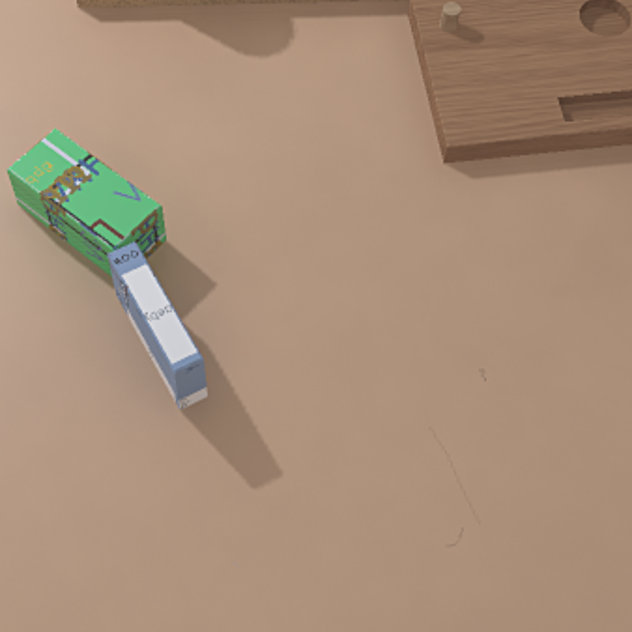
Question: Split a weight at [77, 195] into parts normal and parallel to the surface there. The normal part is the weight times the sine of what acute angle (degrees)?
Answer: around 90°

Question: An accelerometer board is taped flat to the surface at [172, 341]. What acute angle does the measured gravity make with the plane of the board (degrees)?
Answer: around 89°

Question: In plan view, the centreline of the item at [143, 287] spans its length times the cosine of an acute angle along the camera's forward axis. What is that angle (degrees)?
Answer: around 34°

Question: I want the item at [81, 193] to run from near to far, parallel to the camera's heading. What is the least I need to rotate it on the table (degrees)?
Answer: around 55°

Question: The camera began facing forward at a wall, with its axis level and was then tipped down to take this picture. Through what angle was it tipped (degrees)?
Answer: around 61°

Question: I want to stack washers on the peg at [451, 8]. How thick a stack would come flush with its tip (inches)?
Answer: around 0.4 in

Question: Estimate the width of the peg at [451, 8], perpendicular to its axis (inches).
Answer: around 0.3 in

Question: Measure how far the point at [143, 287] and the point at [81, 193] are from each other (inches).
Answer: around 2.2 in

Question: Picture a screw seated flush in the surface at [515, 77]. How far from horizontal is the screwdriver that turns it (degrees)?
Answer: around 90°

